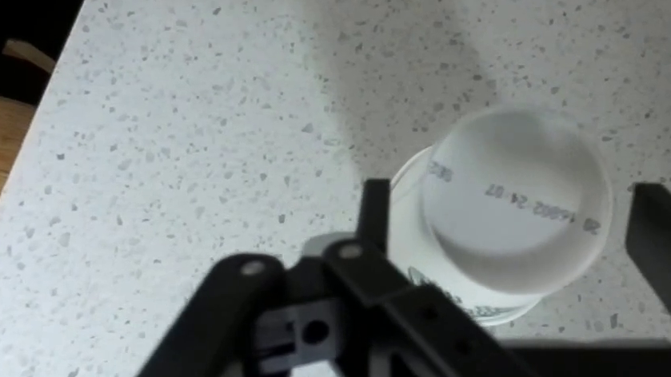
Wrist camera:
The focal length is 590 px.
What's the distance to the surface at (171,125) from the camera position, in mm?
About 263 millimetres
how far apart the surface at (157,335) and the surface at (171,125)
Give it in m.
About 0.088 metres
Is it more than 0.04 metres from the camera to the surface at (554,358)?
Yep
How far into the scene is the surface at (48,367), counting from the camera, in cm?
About 25.1 centimetres
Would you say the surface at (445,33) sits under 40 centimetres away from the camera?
Yep
